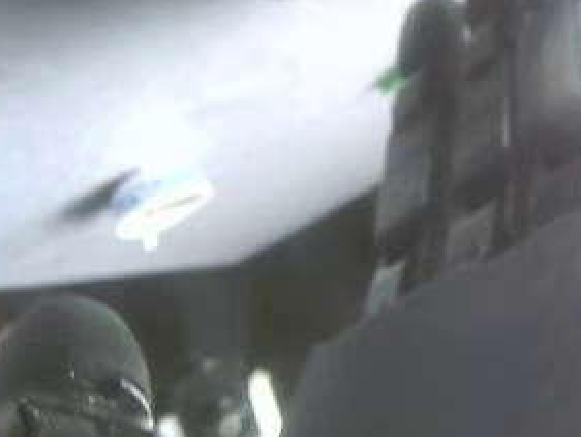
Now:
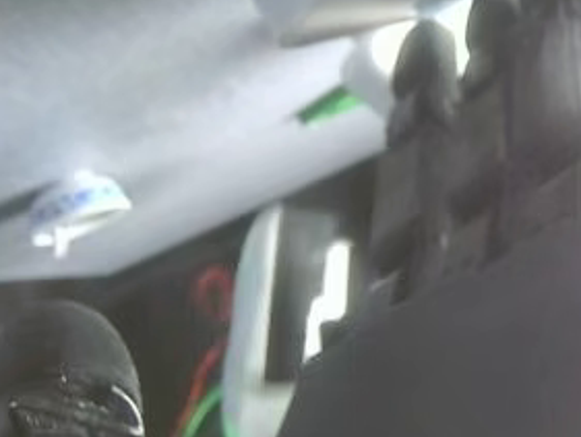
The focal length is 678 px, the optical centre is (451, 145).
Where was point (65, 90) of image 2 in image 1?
[98, 68]
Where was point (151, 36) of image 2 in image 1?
out of view
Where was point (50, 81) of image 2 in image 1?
[77, 59]
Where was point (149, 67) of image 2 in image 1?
[186, 36]
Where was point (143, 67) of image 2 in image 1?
[178, 36]
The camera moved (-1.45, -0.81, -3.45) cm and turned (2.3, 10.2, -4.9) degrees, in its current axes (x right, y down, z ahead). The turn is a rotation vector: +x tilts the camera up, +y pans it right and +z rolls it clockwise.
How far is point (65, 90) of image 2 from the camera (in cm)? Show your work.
Same point in image 1: (98, 68)
Lens distortion: small
Corrected for the turn = (98, 68) rotated by (-2.3, -10.2, 4.9) degrees = (-62, 49)
Shift in x = -62 - 65 = -127 px
Pixels from centre = -62 - 451 = -513 px
Depth = (focal length × move right - pixels from centre × move ahead) / shift = (678 × (-1.45) - (-513) × (-3.45)) / (-127) = (-983.1 - 1769.85) / (-127) = -2752.95 / (-127) = 21.7 cm
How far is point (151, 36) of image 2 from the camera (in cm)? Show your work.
Same point in image 1: out of view, so can't triangulate
Estimated depth ≈ 20.9 cm
